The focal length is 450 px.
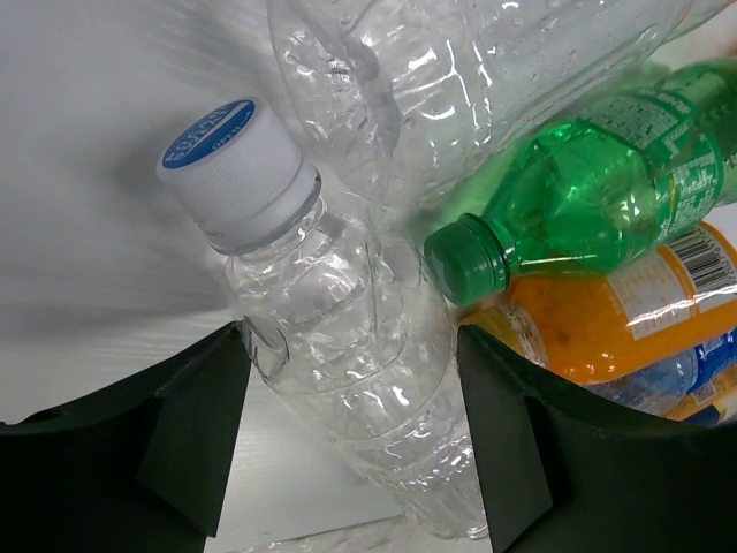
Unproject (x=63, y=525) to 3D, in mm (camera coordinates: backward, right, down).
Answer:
(-64, -44, 35)

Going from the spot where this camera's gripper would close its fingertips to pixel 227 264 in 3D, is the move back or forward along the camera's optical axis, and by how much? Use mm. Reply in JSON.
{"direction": "back", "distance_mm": 29}

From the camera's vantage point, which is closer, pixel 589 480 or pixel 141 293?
pixel 589 480

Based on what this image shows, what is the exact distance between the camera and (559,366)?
0.645ft

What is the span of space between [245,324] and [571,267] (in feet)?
0.40

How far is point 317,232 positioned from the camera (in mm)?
118

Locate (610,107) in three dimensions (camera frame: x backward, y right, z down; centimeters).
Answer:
(-16.3, 8.7, -6.4)

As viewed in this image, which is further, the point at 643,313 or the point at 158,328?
the point at 643,313

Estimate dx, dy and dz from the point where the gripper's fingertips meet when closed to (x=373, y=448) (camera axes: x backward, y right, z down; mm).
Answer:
(-6, 7, 41)

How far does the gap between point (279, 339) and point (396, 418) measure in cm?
4.9

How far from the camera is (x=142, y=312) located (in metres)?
0.14

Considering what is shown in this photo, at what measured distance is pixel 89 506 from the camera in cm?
6.6

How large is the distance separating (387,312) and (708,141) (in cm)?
12.8

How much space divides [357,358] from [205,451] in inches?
1.89

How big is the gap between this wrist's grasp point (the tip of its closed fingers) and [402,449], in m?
0.05

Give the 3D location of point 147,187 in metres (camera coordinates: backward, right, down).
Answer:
(-0.127, -0.063, -0.027)

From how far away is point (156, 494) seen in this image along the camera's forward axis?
0.278 ft

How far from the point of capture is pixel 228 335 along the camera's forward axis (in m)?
0.13

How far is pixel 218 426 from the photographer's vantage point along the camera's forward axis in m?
0.12

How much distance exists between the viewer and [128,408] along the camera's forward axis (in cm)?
7.8

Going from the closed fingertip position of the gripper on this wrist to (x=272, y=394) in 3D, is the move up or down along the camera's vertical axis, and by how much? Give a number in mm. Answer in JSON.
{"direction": "down", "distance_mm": 30}

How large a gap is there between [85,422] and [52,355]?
8.6cm

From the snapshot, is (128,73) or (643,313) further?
(643,313)

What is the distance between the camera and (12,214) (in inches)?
4.52

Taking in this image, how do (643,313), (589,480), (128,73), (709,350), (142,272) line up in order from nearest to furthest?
(589,480) < (128,73) < (142,272) < (643,313) < (709,350)

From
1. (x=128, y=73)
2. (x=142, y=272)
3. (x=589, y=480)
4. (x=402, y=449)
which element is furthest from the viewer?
(x=402, y=449)
